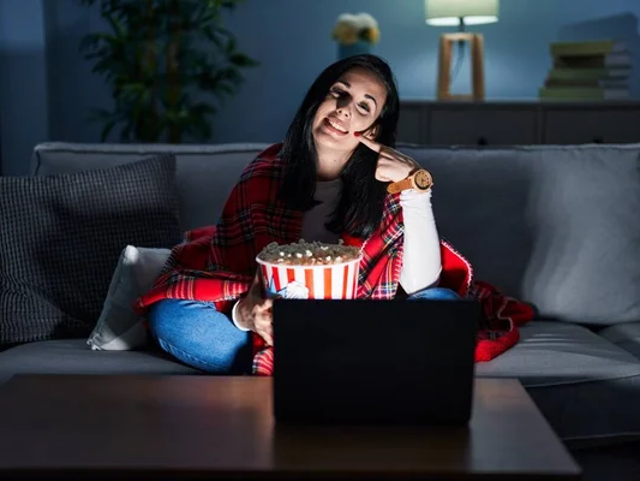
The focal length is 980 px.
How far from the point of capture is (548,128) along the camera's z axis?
4.05 m

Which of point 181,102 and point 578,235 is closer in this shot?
point 578,235

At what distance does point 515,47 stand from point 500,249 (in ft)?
7.79

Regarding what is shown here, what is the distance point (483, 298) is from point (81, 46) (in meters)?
2.81

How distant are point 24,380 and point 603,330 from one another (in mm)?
1380

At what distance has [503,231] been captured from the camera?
7.54ft

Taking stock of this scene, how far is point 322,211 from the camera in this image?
1924 millimetres

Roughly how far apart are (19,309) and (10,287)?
0.05m

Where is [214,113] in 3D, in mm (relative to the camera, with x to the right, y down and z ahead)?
(-482, -578, 4447)

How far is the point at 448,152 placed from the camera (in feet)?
7.88

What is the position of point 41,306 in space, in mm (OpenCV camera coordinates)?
(-607, 143, 2122)

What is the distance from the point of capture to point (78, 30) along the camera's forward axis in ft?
14.5

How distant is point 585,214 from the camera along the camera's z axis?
2304 mm

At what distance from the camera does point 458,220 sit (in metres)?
2.30

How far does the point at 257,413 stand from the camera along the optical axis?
1333mm

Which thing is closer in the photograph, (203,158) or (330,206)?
(330,206)

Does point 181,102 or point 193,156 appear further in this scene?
point 181,102

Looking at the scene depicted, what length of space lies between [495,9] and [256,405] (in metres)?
2.96

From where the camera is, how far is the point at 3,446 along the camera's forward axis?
120 centimetres

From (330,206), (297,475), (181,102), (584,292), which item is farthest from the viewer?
(181,102)

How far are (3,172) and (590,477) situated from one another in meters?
3.05

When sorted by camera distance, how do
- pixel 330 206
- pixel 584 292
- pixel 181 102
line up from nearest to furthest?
pixel 330 206 < pixel 584 292 < pixel 181 102

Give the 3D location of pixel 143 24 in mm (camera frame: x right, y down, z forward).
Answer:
(-738, -901, 4074)
